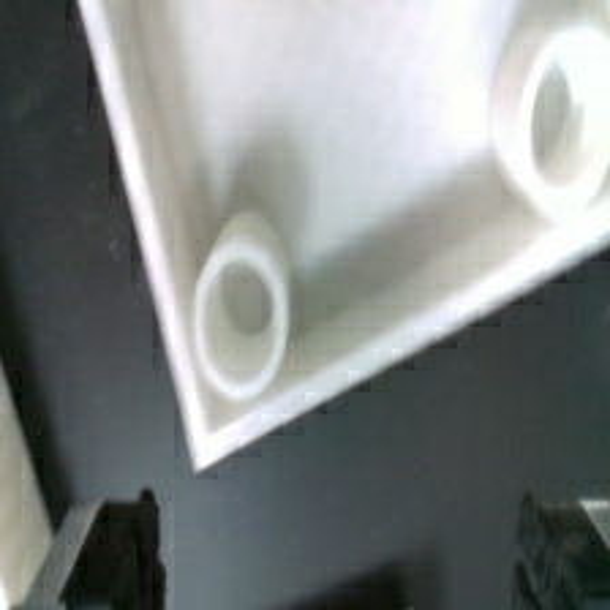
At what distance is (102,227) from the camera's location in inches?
6.61

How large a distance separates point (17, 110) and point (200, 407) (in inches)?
3.62

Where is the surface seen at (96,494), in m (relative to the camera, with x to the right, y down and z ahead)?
(-0.092, 0.047, 0.187)

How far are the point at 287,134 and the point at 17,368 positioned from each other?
12.2 centimetres

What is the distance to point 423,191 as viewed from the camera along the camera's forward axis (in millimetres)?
169

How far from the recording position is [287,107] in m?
0.162

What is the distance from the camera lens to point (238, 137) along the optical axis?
163 mm

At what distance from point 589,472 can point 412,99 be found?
0.129m

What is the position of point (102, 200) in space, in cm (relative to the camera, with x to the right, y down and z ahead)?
(-8.0, -2.2, 16.6)

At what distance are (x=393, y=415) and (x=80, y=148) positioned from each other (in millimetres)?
139

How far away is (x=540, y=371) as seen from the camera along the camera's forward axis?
187 mm

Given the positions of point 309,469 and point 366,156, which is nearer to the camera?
point 366,156

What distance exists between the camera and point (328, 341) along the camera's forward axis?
169 mm

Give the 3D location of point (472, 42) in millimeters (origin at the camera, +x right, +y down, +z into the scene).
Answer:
(61, -54, 161)

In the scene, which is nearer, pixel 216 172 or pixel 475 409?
pixel 216 172

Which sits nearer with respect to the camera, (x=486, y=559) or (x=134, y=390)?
(x=134, y=390)

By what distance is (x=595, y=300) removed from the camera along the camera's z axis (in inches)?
7.18

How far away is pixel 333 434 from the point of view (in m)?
0.187

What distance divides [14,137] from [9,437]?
0.063 metres

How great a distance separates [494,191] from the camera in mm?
170

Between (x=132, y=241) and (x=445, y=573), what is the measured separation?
161mm
